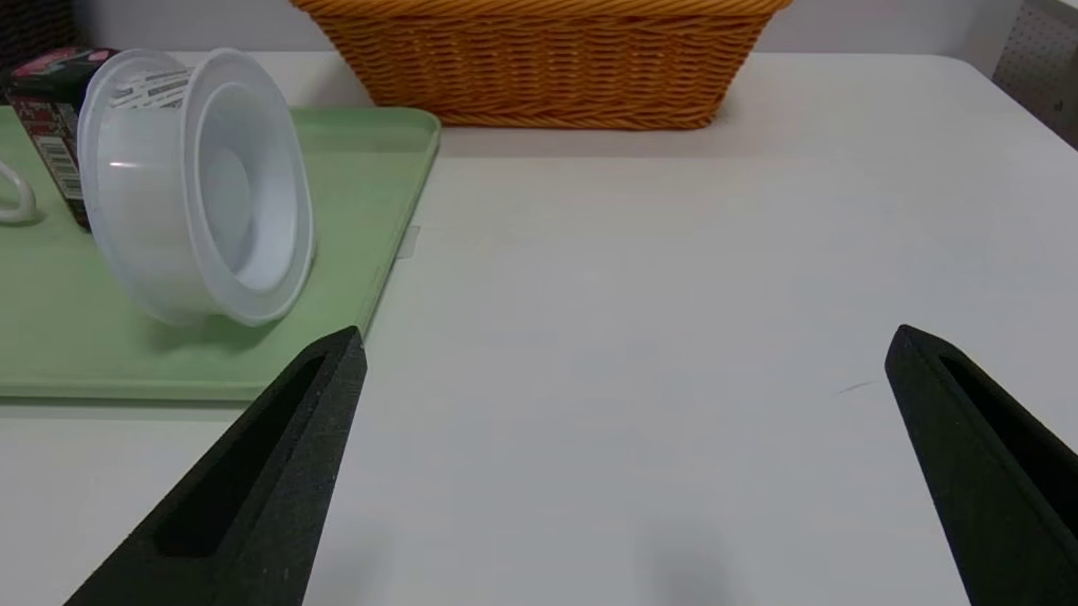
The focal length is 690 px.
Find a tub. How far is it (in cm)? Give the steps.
Position in the image: (193, 188)
Opposite edges: (194, 68), (197, 321)
Span in the image = √((197 - 194)² + (321 - 68)²) = 253 px
True span ≈ 9.1 cm
Depth = focal length × true span / span in the image = 690 × 9.1 / 253 = 24.8 cm
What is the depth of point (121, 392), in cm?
26.2
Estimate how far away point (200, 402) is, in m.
0.27
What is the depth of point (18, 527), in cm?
22.2
